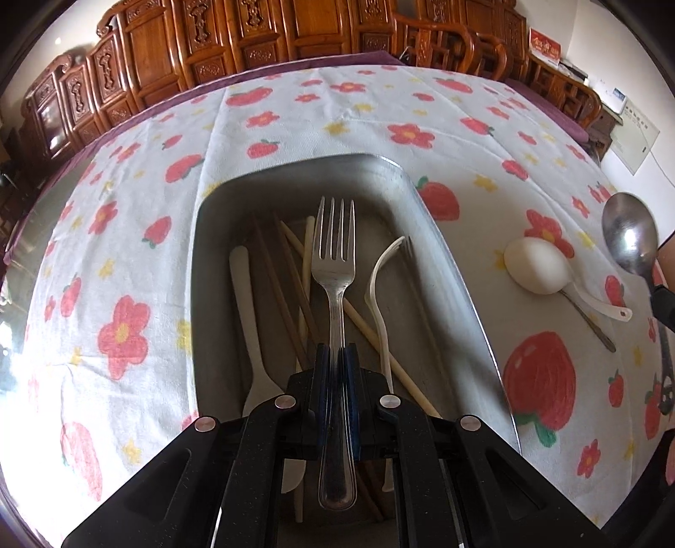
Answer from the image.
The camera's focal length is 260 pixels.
| far object the rectangular grey metal tray at (x=447, y=253) vs the silver metal fork at (x=334, y=270) | silver metal fork |
| the surface at (x=503, y=243) depth from viewpoint (inches) | 7.0 |
| depth of the surface at (x=337, y=296) (inches) | 5.5 |
| the surface at (x=484, y=310) distance to camera (inches) | 6.1 |
| viewer distance to the surface at (x=424, y=235) (inches) | 5.2 |
